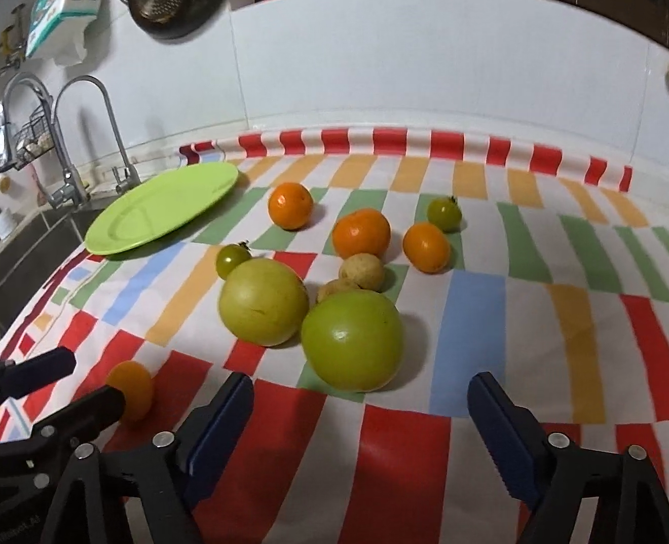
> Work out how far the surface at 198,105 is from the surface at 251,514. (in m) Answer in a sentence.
As the crow flies, the surface at 198,105 to the surface at 251,514 is 0.557 meters.
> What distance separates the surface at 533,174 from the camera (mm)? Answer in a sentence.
In this image, the depth of the surface at 533,174 is roughly 330 millimeters.
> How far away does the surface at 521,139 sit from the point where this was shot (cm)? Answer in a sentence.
Relative to the camera, the surface at 521,139 sits at a depth of 32.4 centimeters.
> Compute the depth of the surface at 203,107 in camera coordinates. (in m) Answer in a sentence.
In camera coordinates, the surface at 203,107 has a depth of 0.446 meters.
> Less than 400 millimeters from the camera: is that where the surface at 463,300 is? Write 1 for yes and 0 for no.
1
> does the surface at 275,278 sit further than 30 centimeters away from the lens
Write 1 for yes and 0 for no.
0
